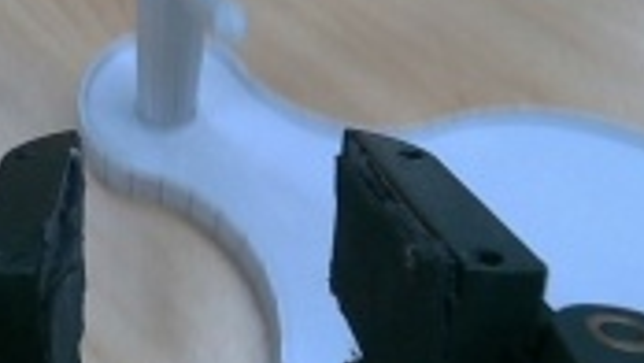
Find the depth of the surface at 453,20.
31.6 cm
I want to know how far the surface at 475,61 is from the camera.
30.7 cm
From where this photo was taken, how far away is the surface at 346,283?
10.2 cm
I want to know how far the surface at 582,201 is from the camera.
27.2 cm
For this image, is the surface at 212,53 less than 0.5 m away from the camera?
Yes
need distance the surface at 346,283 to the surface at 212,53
18.4 cm
